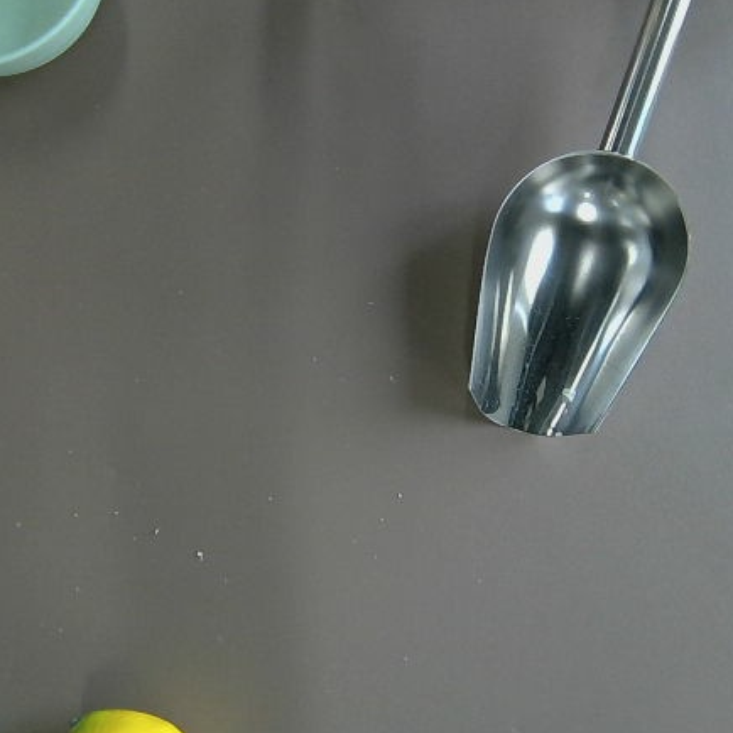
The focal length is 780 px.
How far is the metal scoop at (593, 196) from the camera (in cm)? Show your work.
Real size ~ 7.9 cm
Endpoints: (530, 175), (685, 227)
Size in pixels = sqrt((685 - 530)**2 + (227 - 175)**2) = 163 px
Depth = focal length * real size / size in pixels = 780 * 7.9 / 163 = 37.8 cm
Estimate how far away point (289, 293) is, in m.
0.431
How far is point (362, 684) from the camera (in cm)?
41.8
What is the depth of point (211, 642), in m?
0.422
